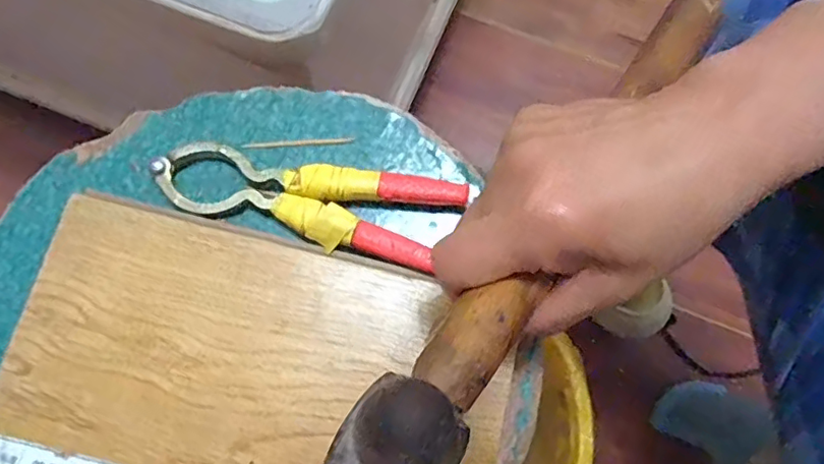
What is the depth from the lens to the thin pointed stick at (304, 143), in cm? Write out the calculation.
Opposite edges: (241, 146), (353, 140)
Actual size across the line of sight ≈ 6.1 cm
Apparent size = sqrt((353 - 241)^2 + (146 - 140)^2) = 112 px
Focal length ≈ 590 px
Depth = focal length * actual size / apparent size = 590 * 6.1 / 112 = 32.1 cm
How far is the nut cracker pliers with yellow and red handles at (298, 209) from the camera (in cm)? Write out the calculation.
Opposite edges: (170, 151), (464, 205)
Actual size across the line of sight ≈ 15.3 cm
Apparent size = sqrt((464 - 170)^2 + (205 - 151)^2) = 299 px
Depth = focal length * actual size / apparent size = 590 * 15.3 / 299 = 30.2 cm
